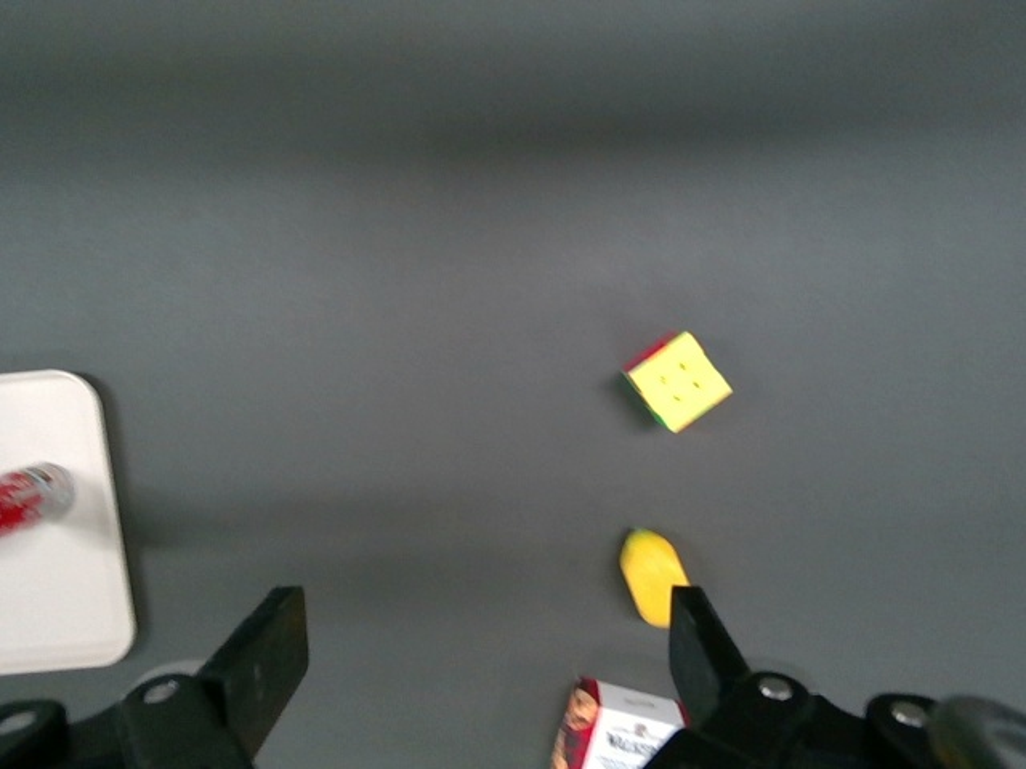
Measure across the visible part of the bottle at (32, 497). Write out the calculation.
Physical size ≈ 4.6 cm
Edge pixels: (23, 467), (40, 519)
Apparent size = sqrt((40 - 23)^2 + (519 - 467)^2) = 55 px
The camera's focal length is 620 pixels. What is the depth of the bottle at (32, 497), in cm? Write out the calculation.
Distance = focal length * physical size / apparent size = 620 * 4.6 / 55 = 51.9 cm
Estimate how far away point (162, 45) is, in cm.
51.0
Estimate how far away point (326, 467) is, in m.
0.53
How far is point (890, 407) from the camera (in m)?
0.53
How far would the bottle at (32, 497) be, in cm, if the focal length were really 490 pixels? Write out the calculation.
Distance = focal length * physical size / apparent size = 490 * 4.6 / 55 = 41.0 cm
